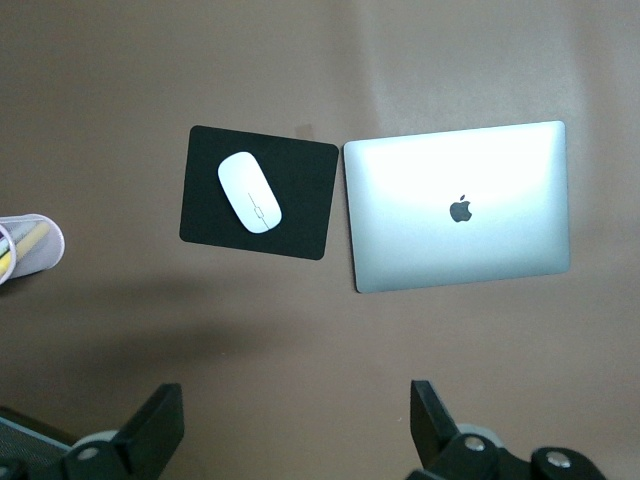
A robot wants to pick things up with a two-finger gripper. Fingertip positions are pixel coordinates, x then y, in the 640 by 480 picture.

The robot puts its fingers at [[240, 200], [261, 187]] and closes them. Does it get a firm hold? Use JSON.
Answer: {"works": false, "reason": "too_narrow"}

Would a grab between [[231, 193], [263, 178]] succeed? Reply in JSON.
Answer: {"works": false, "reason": "too_narrow"}

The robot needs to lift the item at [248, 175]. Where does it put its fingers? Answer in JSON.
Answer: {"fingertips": [[226, 206], [276, 181]]}

